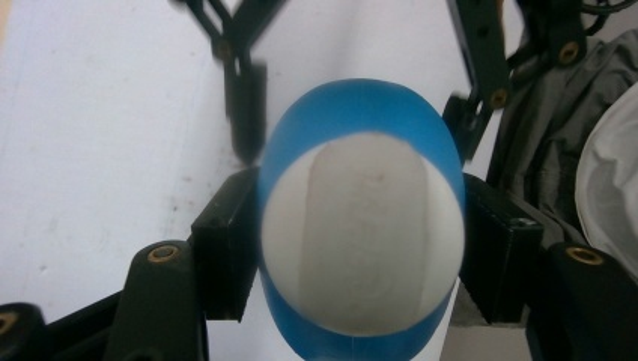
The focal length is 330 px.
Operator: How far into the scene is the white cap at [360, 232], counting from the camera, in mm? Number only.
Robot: 69
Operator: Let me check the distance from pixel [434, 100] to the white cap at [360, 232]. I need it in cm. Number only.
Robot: 29
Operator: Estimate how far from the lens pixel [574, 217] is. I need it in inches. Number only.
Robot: 17
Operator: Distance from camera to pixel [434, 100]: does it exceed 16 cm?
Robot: yes
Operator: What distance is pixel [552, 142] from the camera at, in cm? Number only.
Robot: 43
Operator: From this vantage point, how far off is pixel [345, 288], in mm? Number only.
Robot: 70
